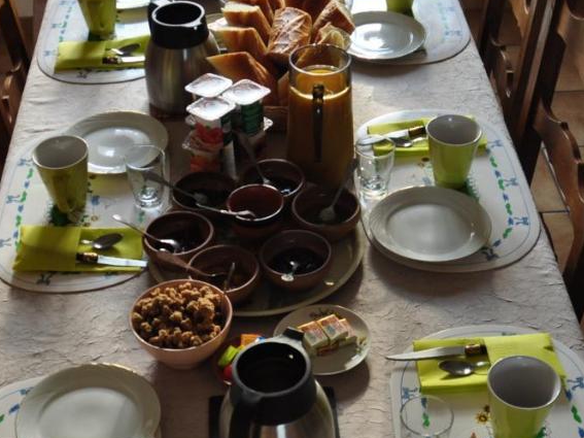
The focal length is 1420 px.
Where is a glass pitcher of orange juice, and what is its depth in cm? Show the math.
Location: (320, 113)
Opposite edges: (318, 45), (322, 184)
Span in pixels = √((322 − 318)² + (184 − 45)²) = 139 px
Real span ≈ 20.7 cm
Distance from the camera = focal length × real span / span in pixels = 1420 × 20.7 / 139 = 211.5 cm
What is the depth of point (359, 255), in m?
2.044
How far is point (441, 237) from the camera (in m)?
2.075
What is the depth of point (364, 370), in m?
1.876
